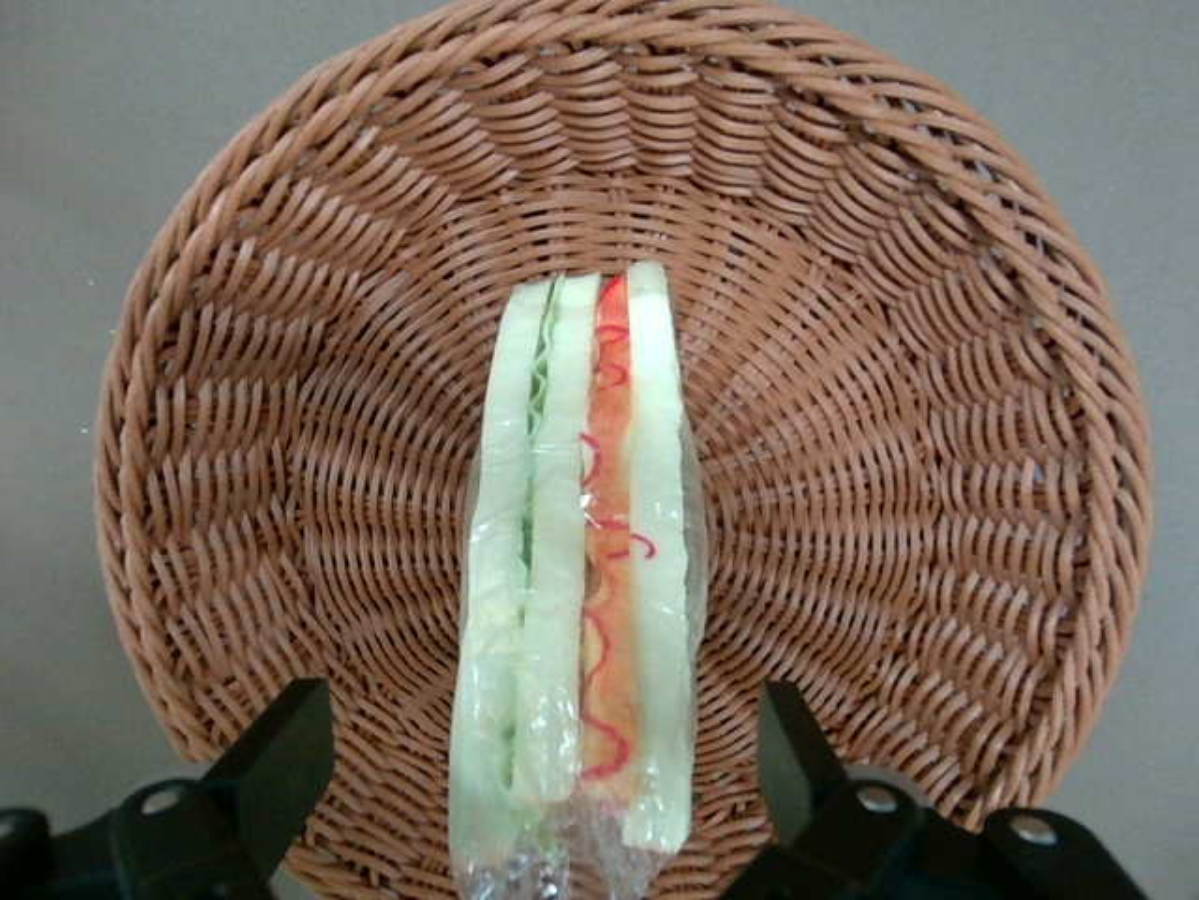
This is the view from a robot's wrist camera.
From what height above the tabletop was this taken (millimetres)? It's 248 mm up.
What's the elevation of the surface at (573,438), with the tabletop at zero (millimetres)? It's 77 mm up.
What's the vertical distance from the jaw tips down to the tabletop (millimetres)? I'd estimate 100 mm.
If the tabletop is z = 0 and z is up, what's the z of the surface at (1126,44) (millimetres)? It's 0 mm up.
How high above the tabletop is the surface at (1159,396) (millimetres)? Its height is 0 mm.
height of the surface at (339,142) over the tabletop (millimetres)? Its height is 50 mm.
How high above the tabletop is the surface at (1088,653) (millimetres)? It's 63 mm up.
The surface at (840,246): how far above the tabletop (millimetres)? Its height is 19 mm.
